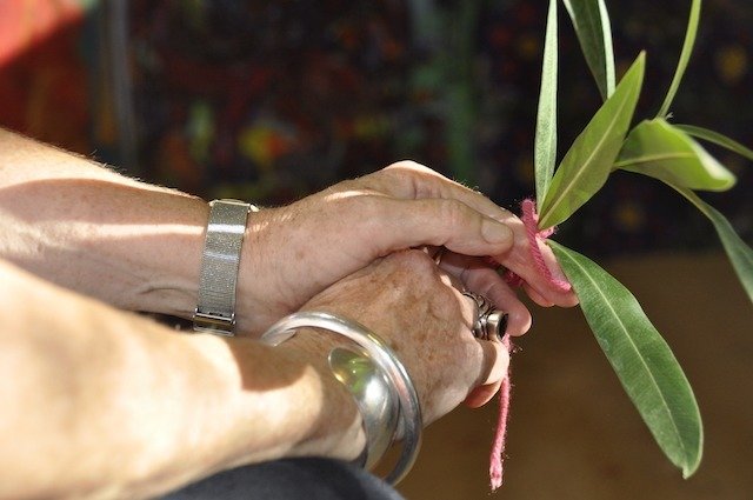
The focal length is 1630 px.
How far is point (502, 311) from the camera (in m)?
0.73
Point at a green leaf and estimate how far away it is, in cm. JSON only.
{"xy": [639, 360], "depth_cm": 64.7}
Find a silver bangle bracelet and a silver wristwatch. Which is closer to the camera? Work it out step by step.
Silver bangle bracelet: pixel (364, 382), depth ≈ 62.8 cm
Silver wristwatch: pixel (221, 267), depth ≈ 71.6 cm
Compare the depths: 62.8 < 71.6
Answer: silver bangle bracelet
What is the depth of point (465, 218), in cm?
69.7
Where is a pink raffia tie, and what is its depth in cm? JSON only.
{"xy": [506, 382], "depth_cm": 74.4}
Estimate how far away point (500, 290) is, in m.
0.74
